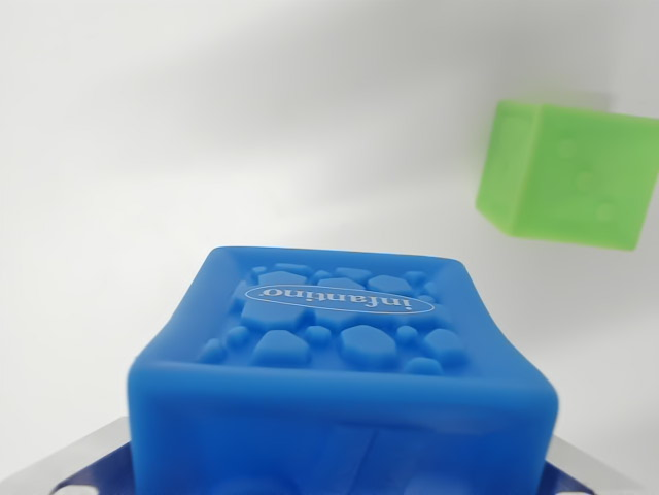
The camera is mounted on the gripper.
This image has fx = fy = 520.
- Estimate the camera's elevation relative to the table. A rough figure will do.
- 26 centimeters
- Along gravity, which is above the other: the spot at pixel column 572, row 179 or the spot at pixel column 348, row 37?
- The spot at pixel column 572, row 179
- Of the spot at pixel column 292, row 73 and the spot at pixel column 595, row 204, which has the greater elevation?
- The spot at pixel column 595, row 204
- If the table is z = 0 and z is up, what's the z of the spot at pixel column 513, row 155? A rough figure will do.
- 4 centimeters
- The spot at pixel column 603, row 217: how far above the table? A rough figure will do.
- 5 centimeters
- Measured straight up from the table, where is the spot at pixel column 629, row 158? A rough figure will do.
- 5 centimeters
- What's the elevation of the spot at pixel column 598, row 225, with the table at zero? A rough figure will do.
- 5 centimeters
